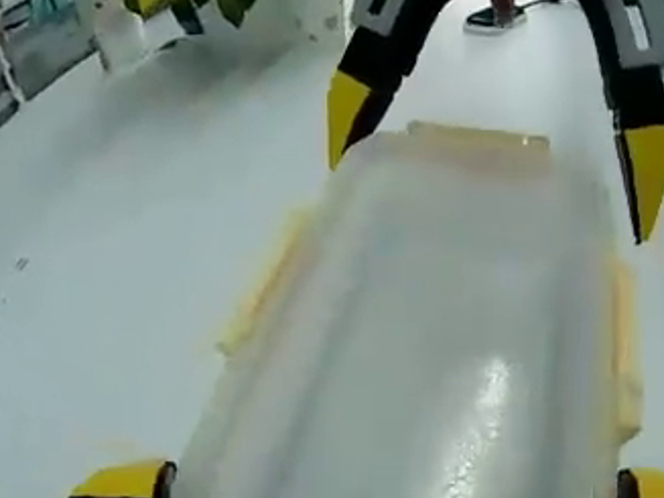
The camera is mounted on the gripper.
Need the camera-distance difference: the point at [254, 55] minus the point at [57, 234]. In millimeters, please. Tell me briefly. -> About 178 mm.
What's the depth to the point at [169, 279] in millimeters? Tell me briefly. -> Around 252 mm.
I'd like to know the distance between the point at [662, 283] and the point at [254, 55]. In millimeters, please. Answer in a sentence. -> I get 497 mm.
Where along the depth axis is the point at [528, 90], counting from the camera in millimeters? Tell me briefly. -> Close to 339 mm.
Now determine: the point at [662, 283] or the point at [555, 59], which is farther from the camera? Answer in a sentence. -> It would be the point at [555, 59].
